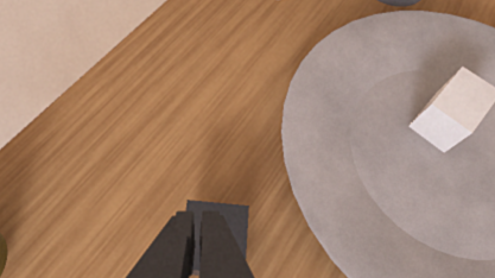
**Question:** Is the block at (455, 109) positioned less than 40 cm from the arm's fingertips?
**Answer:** Yes.

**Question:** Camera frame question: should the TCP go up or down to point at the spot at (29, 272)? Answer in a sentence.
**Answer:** It's down.

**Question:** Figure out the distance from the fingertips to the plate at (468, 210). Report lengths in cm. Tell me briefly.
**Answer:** roughly 20.9 cm

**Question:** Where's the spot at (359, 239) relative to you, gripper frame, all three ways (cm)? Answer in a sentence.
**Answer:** The move is 9.5 cm to the right, 6.9 cm down and 7.1 cm forward.

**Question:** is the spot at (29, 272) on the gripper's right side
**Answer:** No.

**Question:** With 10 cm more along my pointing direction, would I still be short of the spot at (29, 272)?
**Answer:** No.

